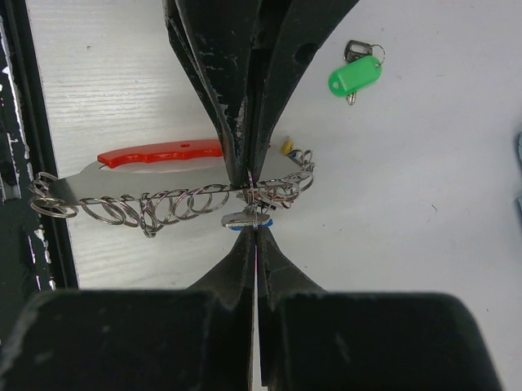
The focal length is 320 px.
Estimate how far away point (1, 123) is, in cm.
20.5
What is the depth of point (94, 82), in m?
0.219
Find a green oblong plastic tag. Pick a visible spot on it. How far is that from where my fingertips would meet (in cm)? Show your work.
Where the fingertips would meet: at (257, 232), depth ≈ 14.9 cm
Green oblong plastic tag: at (361, 72), depth ≈ 25.9 cm
Ahead = object depth − fingertip depth = 25.9 − 14.9 = 11.0 cm
Right of the fingertips ≈ 8.4 cm
Down from the fingertips ≈ -11.8 cm
Distance = √(ahead² + right² + down²) = √(11.0² + 8.4² + (-11.8)²) = 18.2 cm
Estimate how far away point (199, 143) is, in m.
0.234
